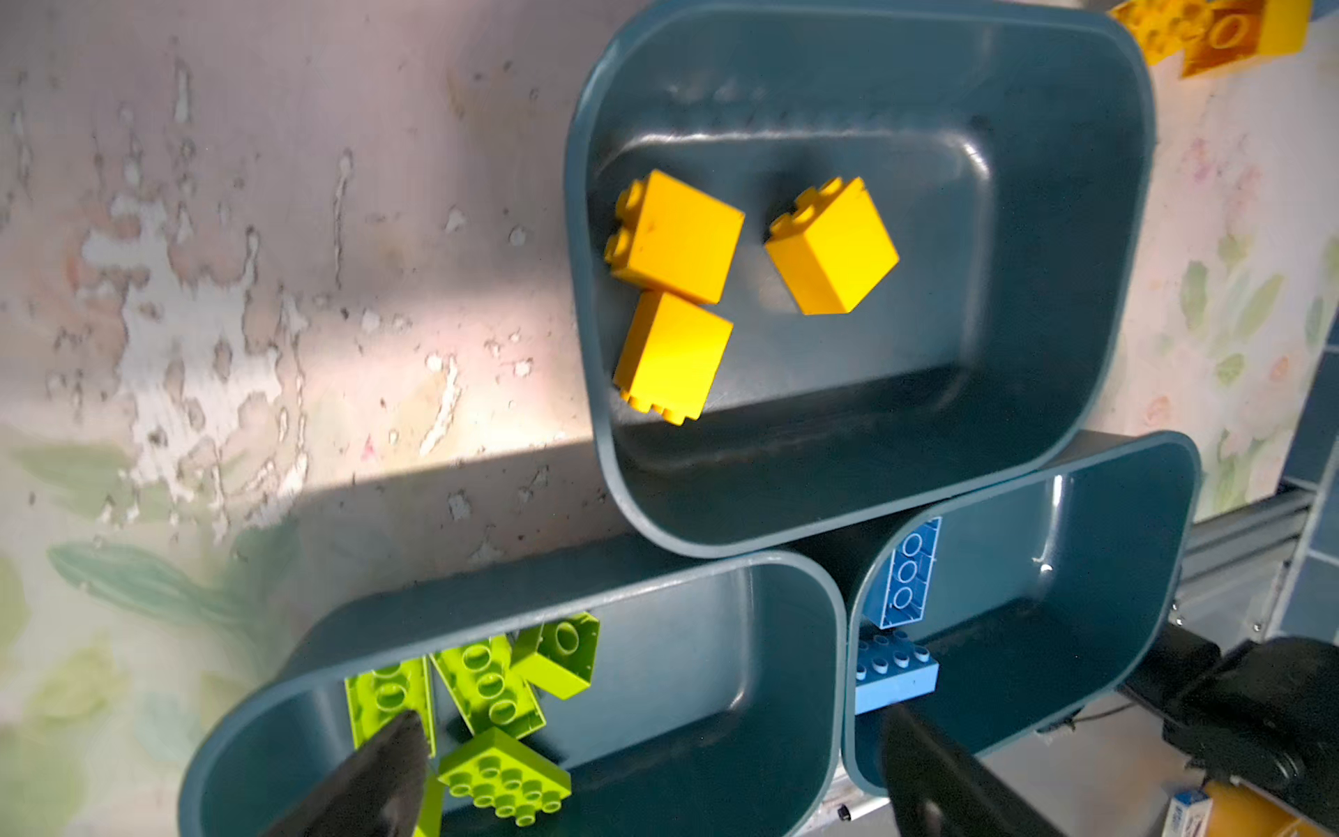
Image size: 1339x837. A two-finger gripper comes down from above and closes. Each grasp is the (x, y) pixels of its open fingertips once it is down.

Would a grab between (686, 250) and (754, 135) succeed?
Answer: No

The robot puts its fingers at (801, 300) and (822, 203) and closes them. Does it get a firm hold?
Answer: No

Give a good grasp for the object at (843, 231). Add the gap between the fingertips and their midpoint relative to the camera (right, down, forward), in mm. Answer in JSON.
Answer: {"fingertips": [[788, 352], [838, 144]], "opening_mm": 84, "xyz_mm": [72, -85, 212]}

